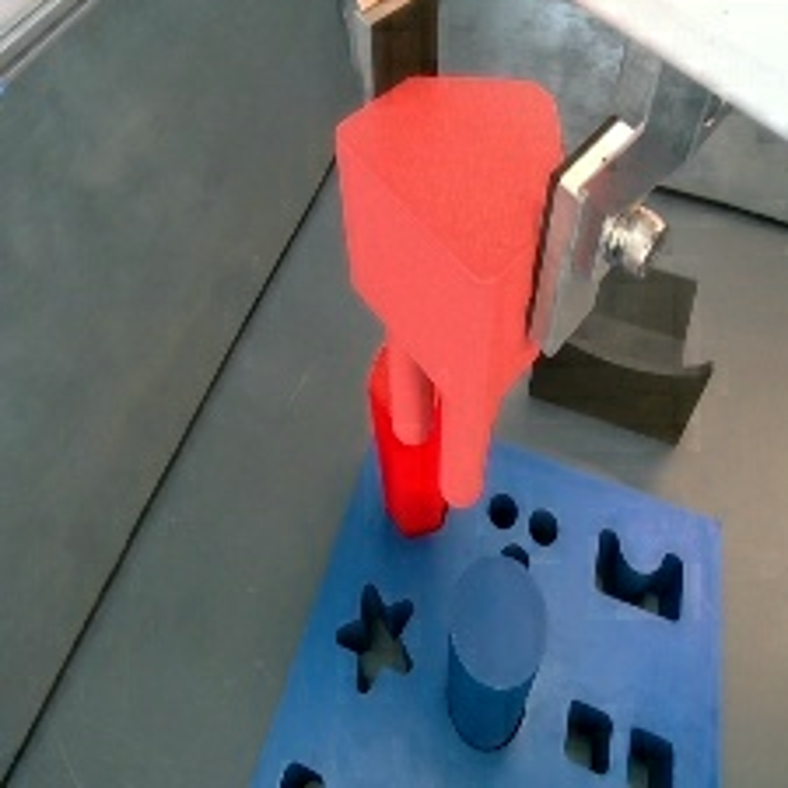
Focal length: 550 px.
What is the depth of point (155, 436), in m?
0.413
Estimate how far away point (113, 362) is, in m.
0.399
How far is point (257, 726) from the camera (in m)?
0.338
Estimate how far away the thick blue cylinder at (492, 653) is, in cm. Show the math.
Physical span ≈ 3.6 cm
Edges: (450, 653), (541, 653)
Span in the image = 541 - 450 = 91 px
Distance = focal length * physical span / span in the image = 550 * 3.6 / 91 = 21.8 cm
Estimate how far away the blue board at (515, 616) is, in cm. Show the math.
Physical span ≈ 23.7 cm
Edges: (313, 616), (719, 616)
Span in the image = 719 - 313 = 406 px
Distance = focal length * physical span / span in the image = 550 * 23.7 / 406 = 32.1 cm
